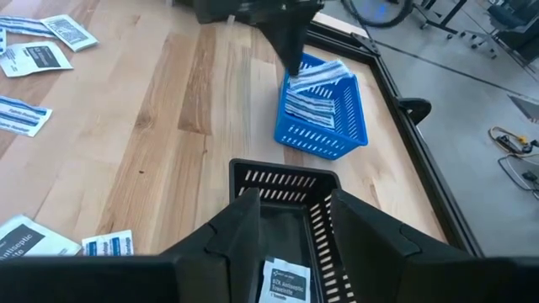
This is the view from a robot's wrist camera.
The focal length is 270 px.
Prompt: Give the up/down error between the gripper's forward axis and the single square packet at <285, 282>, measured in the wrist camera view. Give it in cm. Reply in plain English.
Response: On the wrist cam picture, the single square packet at <285, 282> is away from where the fingers aim, vertically, by 13.7 centimeters down.

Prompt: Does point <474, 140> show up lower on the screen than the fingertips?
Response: No.

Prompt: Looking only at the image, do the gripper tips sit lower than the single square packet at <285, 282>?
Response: No.

